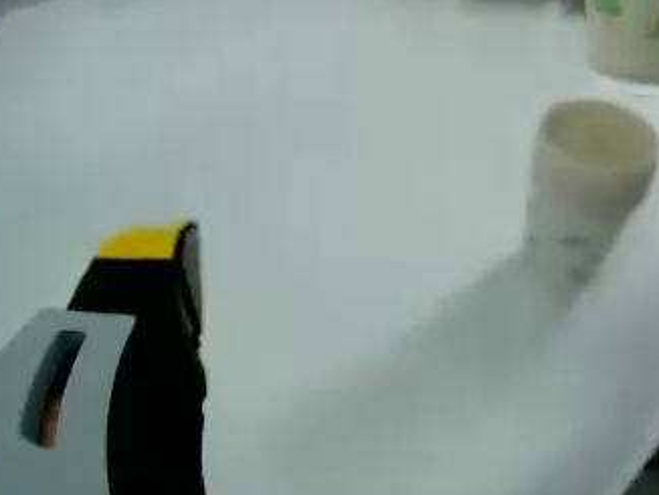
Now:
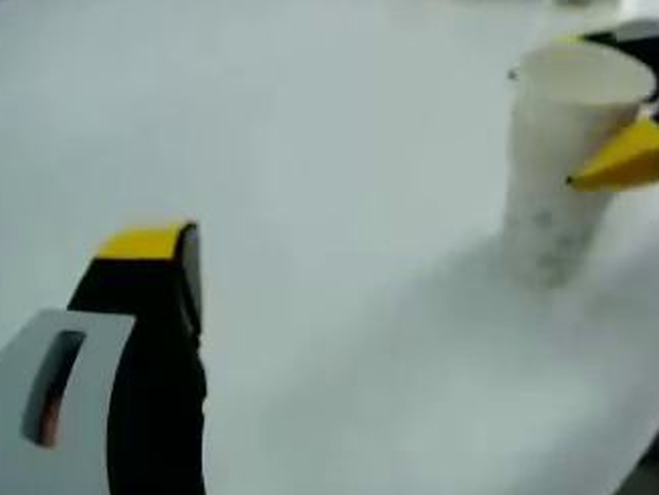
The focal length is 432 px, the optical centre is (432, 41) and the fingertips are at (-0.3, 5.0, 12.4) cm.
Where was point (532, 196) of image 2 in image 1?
[554, 217]
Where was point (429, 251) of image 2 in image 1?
[447, 268]
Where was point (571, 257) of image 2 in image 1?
[587, 272]
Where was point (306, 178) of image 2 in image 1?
[316, 191]
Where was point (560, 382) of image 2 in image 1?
[572, 393]
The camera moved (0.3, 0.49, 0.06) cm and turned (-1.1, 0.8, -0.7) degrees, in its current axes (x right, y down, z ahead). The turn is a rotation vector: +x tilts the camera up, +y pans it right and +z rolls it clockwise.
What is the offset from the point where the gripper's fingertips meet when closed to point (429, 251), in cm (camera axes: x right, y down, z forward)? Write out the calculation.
In image 1: (447, 268)
Lens distortion: too large to triangulate
Depth by eye ≈ 25.8 cm
Right of the camera ≈ -0.2 cm
Down from the camera ≈ 13.7 cm
From the fingertips = (right, down, depth) - fingertips = (-0.2, 13.7, 25.8) - (-0.3, 5.0, 12.4) = (0.1, 8.7, 13.4) cm
Would the fingertips close on that exact spot? no
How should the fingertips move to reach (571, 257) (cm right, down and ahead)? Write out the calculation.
In image 1: (587, 272)
Lens distortion: too large to triangulate
Depth by eye ≈ 21.9 cm
Right of the camera ≈ 8.0 cm
Down from the camera ≈ 12.5 cm
From the fingertips = (right, down, depth) - fingertips = (8.0, 12.5, 21.9) - (-0.3, 5.0, 12.4) = (8.3, 7.5, 9.5) cm
Would the fingertips close on that exact spot? no
